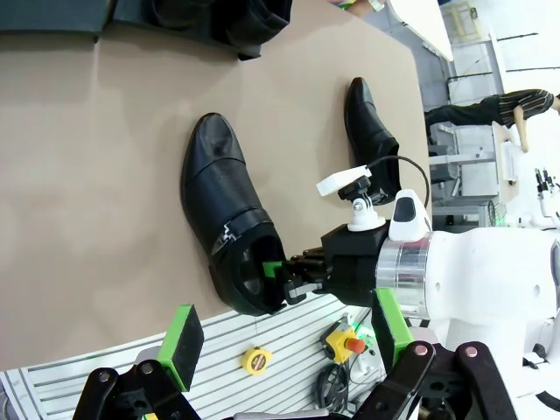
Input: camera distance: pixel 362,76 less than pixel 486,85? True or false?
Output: True
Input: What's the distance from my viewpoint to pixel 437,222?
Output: The camera is 8.6 feet from pixel 437,222.
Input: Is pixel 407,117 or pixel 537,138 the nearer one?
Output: pixel 407,117
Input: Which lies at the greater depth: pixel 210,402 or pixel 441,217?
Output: It's pixel 441,217.
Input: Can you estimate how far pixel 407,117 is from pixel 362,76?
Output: Approximately 0.7 feet.
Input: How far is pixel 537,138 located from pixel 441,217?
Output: My estimate is 4.9 feet.
